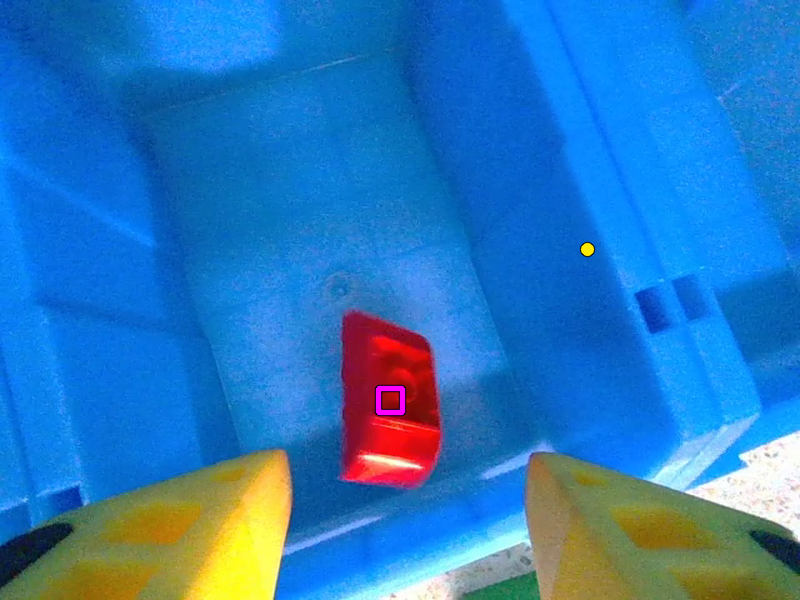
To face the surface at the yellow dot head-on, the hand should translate 48mm right and 25mm up.
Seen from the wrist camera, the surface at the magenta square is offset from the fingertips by 6mm left.
